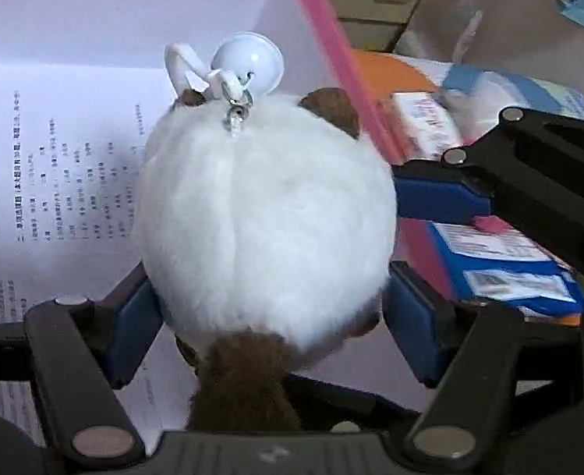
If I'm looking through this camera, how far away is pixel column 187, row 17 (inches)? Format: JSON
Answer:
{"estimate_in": 13}
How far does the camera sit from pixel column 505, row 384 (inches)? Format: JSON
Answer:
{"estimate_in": 3}
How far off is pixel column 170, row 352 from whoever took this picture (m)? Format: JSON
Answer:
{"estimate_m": 0.27}
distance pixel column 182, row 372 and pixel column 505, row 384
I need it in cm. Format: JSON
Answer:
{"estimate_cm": 21}
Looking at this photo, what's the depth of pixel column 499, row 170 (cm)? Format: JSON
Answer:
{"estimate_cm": 17}
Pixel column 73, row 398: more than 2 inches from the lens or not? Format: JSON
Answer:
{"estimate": true}
